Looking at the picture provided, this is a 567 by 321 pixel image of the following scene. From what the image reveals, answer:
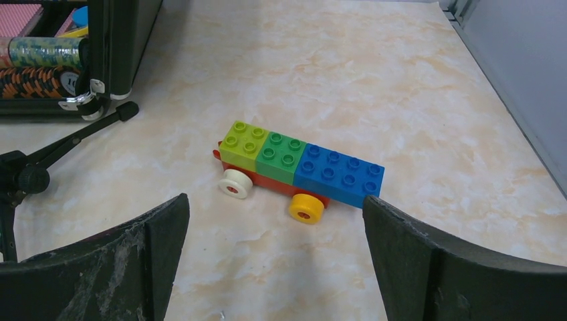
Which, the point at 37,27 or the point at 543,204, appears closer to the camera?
the point at 543,204

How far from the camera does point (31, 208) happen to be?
0.792 feet

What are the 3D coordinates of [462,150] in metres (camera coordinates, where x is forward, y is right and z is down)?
(0.299, 0.186, -0.013)

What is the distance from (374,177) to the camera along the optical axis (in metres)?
0.22

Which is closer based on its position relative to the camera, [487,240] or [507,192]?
[487,240]

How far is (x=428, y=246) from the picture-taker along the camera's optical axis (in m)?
0.09

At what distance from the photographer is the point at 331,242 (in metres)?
0.24

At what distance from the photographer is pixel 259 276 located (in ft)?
0.72

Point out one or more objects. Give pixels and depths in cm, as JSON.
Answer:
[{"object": "multicoloured toy-brick car", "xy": [301, 167], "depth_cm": 21.8}]

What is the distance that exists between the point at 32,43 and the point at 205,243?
27.6cm

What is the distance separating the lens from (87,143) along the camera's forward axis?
28.2 cm

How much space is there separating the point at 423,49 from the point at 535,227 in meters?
0.26

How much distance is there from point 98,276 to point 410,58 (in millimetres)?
417

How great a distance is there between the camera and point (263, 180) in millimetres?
245

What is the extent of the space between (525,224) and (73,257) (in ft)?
1.07

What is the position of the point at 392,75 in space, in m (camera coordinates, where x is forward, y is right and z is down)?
(0.363, 0.138, -0.110)

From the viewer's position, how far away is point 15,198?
8.85 inches

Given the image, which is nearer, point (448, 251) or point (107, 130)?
point (448, 251)
